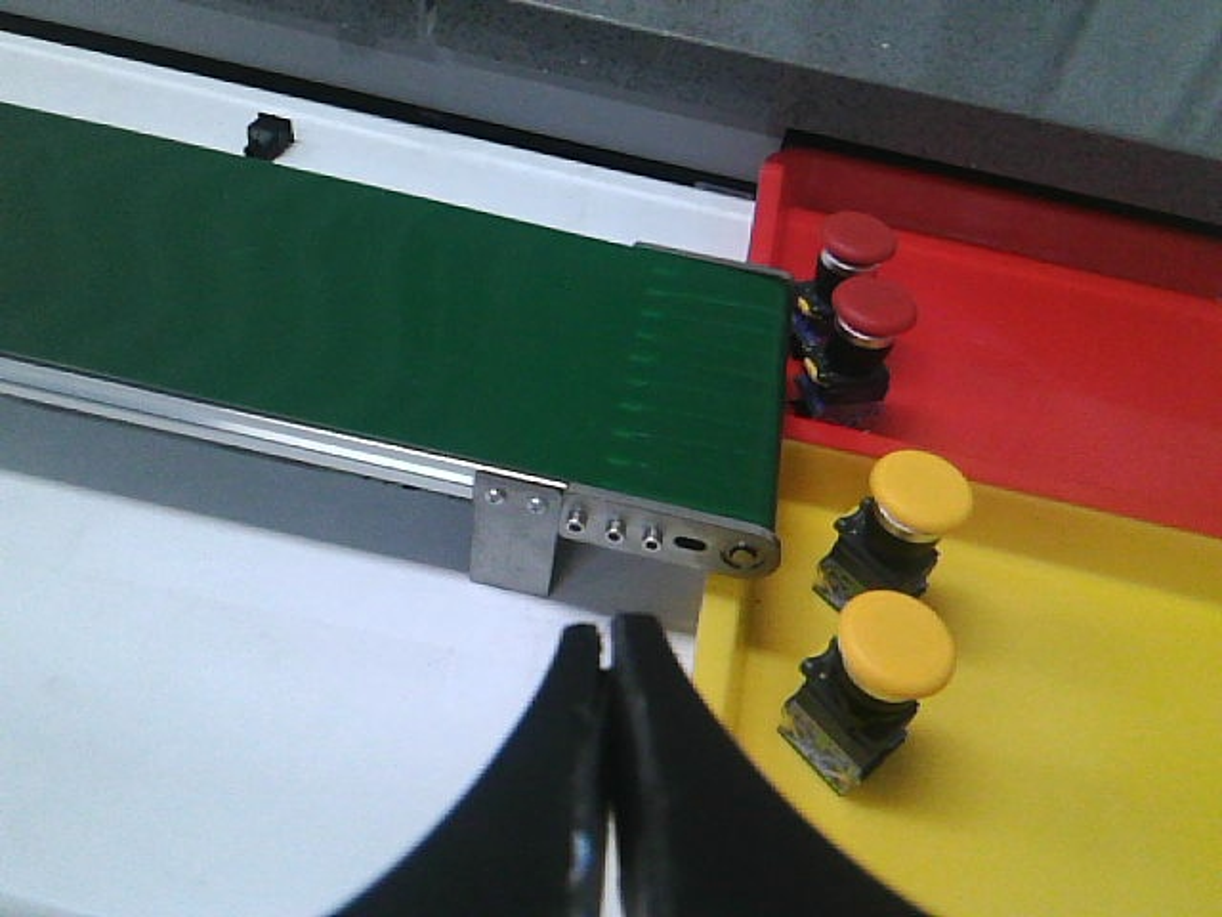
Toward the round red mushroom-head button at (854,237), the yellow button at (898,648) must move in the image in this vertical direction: up.
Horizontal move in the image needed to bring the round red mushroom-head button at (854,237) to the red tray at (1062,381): right.
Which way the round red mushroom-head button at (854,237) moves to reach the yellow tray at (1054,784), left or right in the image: right.
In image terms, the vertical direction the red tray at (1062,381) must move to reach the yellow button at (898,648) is down.
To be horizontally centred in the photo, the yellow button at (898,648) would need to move left.
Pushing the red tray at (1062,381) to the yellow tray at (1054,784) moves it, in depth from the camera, closer
